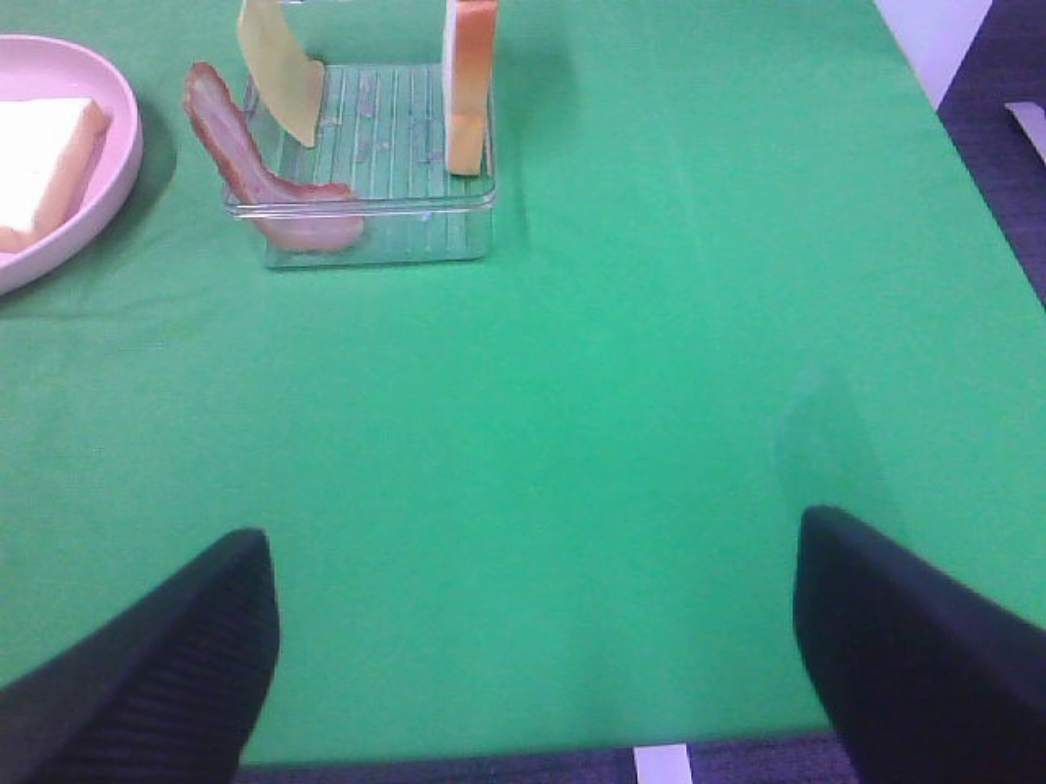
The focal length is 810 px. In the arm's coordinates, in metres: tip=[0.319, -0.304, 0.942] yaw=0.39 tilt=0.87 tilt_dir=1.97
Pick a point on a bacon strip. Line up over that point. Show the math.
Bacon strip: at (219, 123)
Going straight down, the gripper lands at: (514, 721)
Offset right in the picture ≈ -0.141 m
Offset up in the picture ≈ 0.258 m
Picture right, in the arm's axes = (cos(yaw), sin(yaw)) = (cos(0.39), sin(0.39)) = (0.925, 0.380)
Picture up, in the arm's axes = (-sin(yaw), cos(yaw)) = (-0.380, 0.925)
Move = offset right × picture right + offset up × picture up = -0.141 × (0.925, 0.380) + 0.258 × (-0.380, 0.925) = (-0.228, 0.185) m
Goal = tip + move = (0.319, -0.304) + (-0.228, 0.185) = (0.091, -0.119) m
Distance to move = √((-0.228)² + 0.185²) = 0.294 m
Lined up to begin with (within 0.02 m)? 0.294 ≥ 0.02, so no
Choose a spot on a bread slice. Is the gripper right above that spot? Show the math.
Bread slice: at (466, 98)
Going straight down, the gripper lands at: (514, 721)
Offset right in the picture ≈ -0.025 m
Offset up in the picture ≈ 0.294 m
Picture right, in the arm's axes = (cos(yaw), sin(yaw)) = (cos(0.39), sin(0.39)) = (0.925, 0.380)
Picture up, in the arm's axes = (-sin(yaw), cos(yaw)) = (-0.380, 0.925)
Move = offset right × picture right + offset up × picture up = -0.025 × (0.925, 0.380) + 0.294 × (-0.380, 0.925) = (-0.135, 0.262) m
Goal = tip + move = (0.319, -0.304) + (-0.135, 0.262) = (0.184, -0.042) m
Distance to move = √((-0.135)² + 0.262²) = 0.295 m
Lined up (within 0.02 m)? 0.295 ≥ 0.02, so no
